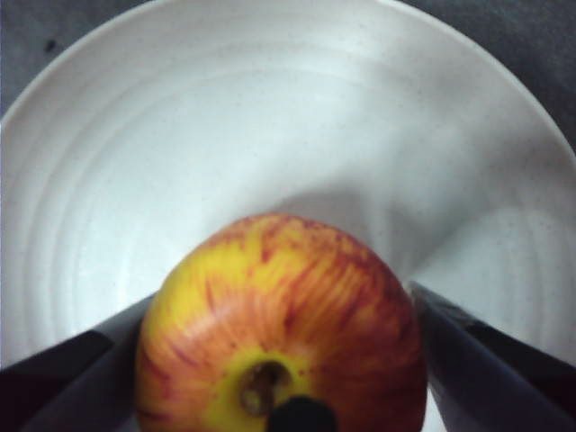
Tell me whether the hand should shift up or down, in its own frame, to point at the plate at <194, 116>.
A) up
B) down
A

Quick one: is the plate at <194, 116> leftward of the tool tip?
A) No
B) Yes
B

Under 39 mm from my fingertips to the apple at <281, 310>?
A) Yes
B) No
B

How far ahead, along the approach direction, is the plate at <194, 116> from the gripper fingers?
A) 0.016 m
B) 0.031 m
B

